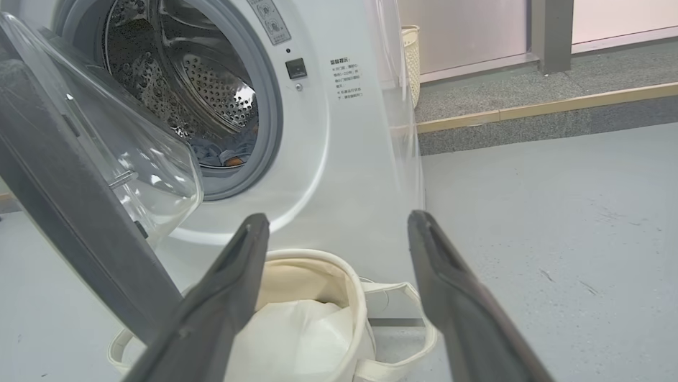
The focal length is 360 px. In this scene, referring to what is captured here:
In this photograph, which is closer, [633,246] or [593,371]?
[593,371]

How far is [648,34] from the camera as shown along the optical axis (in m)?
1.12

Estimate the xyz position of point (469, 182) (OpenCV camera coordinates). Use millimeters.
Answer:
(359, -24, 983)

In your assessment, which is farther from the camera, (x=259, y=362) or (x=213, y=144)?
(x=213, y=144)

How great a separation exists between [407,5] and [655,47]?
2.705ft

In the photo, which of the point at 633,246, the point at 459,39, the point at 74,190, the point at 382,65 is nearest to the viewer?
the point at 74,190

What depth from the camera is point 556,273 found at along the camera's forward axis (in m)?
0.67

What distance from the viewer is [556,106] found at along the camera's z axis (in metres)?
0.99

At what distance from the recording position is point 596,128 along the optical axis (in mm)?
1001

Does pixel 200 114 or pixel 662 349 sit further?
pixel 200 114

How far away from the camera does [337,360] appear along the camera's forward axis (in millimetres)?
500

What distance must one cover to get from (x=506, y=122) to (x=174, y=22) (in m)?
0.92

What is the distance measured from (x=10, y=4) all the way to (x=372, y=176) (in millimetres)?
513

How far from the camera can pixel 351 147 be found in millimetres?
450

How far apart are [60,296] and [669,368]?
1.41m

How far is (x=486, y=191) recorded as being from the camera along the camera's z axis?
3.054 feet

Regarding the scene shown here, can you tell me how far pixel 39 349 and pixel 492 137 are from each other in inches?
53.23

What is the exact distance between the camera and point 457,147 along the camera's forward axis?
1.12 meters

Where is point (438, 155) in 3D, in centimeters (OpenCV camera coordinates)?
(32.2, -11.6, 115.0)

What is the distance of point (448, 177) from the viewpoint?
1.02 meters

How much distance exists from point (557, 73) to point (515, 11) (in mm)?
256

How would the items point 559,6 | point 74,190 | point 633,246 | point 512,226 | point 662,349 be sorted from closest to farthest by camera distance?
point 74,190
point 662,349
point 633,246
point 512,226
point 559,6

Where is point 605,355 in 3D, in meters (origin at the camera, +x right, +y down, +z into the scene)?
(0.391, 0.243, 0.525)
